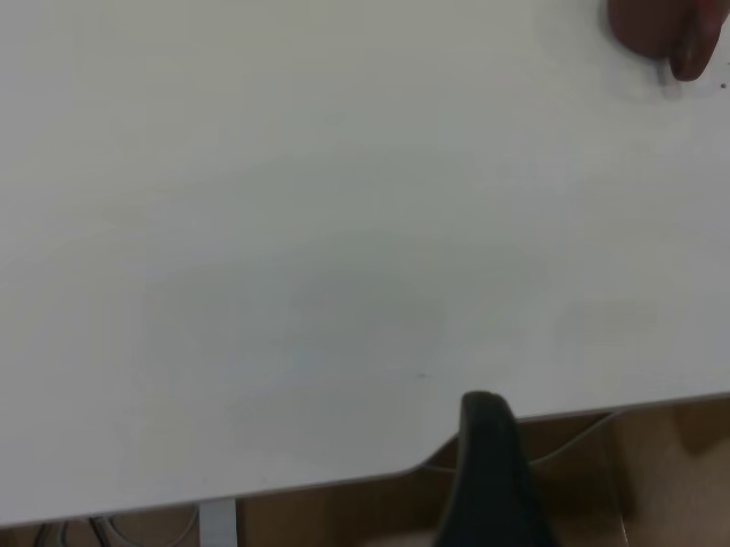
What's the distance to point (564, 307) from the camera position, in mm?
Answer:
463 mm
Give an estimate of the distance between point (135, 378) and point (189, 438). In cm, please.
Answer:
5.4 cm
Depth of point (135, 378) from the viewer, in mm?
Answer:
450 mm
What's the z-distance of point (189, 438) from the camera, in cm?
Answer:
43.5 cm
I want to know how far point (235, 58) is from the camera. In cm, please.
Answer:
54.2 cm
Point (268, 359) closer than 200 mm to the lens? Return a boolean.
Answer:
false
